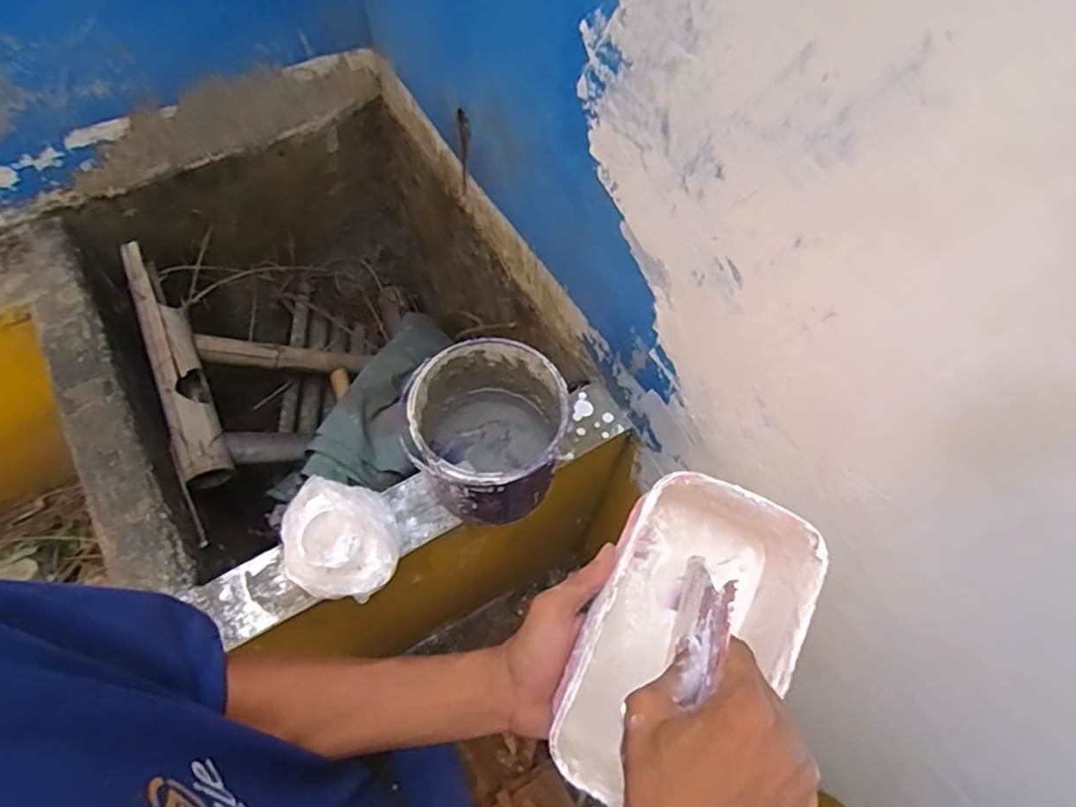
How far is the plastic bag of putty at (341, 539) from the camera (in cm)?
79.2
